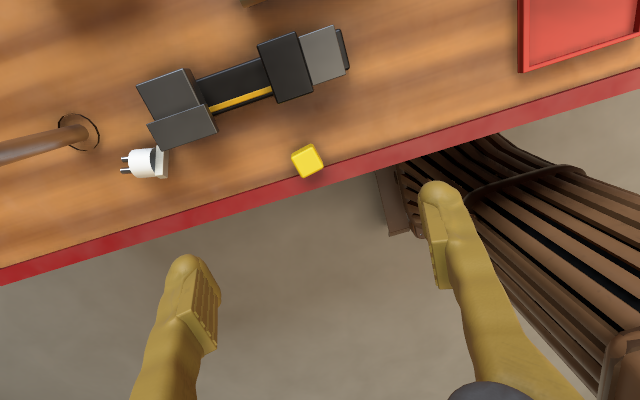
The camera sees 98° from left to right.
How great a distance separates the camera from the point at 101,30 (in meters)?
0.240

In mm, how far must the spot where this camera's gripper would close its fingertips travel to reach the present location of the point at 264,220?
1143

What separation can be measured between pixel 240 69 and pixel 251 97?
0.025 meters

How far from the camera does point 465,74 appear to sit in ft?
0.886

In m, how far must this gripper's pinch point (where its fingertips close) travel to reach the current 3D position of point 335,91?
0.186

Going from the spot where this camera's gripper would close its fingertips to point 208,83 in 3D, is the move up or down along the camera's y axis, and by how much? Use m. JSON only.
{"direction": "up", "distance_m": 0.125}

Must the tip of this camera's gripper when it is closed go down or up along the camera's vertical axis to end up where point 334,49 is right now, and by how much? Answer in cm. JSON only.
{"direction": "up", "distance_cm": 14.2}

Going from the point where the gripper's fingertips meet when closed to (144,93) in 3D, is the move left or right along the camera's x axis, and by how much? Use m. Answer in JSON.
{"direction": "left", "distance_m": 0.145}

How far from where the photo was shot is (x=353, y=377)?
1.738 meters

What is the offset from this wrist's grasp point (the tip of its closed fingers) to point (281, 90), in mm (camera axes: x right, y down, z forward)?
(-29, -113, 103)

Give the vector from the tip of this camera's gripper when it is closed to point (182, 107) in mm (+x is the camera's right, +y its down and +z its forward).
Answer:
(-116, -101, 109)

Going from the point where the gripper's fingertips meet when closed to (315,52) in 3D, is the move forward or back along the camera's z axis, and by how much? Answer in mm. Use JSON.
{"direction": "forward", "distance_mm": 93}

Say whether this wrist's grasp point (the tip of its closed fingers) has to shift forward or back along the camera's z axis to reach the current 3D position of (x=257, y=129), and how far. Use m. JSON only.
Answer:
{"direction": "forward", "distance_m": 0.147}

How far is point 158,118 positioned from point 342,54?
0.562 ft

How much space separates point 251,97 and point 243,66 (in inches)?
1.03

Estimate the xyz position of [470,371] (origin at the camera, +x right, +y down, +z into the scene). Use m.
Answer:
(0.953, 1.086, 1.774)

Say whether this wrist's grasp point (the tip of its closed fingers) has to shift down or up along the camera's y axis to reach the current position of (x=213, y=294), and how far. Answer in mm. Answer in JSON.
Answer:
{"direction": "down", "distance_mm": 23}

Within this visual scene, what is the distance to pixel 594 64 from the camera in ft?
0.894

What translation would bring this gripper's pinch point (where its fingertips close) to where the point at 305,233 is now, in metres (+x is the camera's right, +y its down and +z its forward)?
(-0.063, 0.133, 1.153)

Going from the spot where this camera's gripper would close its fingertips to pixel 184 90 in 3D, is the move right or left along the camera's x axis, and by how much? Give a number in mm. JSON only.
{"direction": "left", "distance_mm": 112}
